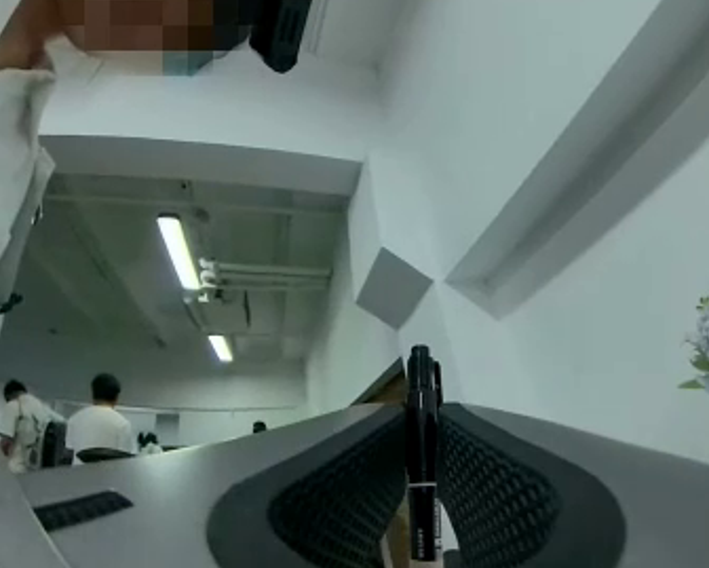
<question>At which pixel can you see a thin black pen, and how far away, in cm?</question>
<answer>(x=423, y=427), 10.7 centimeters</answer>
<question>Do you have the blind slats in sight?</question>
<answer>no</answer>
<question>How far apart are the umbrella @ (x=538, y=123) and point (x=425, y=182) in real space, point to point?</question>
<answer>umbrella not visible</answer>
